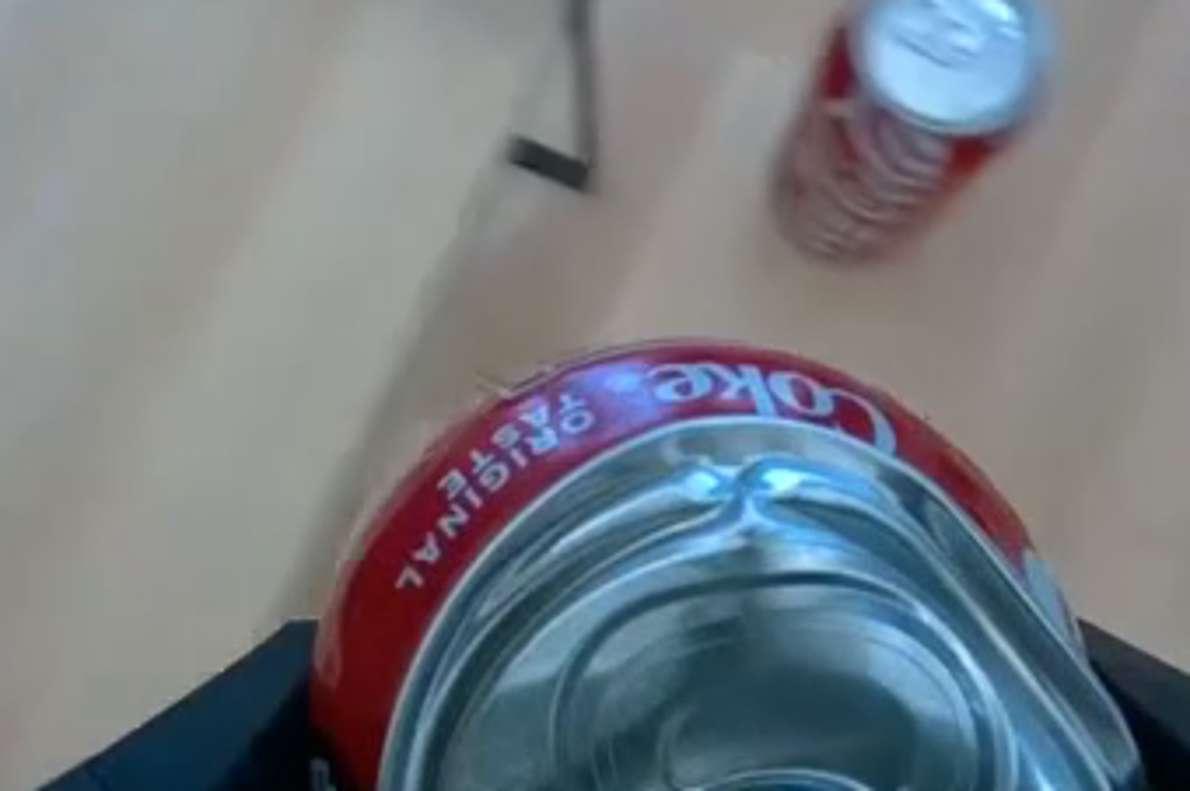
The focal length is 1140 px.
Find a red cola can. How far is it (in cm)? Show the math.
Location: (925, 92)
Opposite edges: (831, 35), (972, 176)
Size in pixels = √((972 - 831)² + (176 - 35)²) = 199 px
Actual size ≈ 5.9 cm
Depth = focal length · actual size / size in pixels = 1140 · 5.9 / 199 = 33.8 cm
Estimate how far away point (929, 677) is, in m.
0.073
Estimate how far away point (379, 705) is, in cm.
8.1
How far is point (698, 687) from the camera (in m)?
0.073
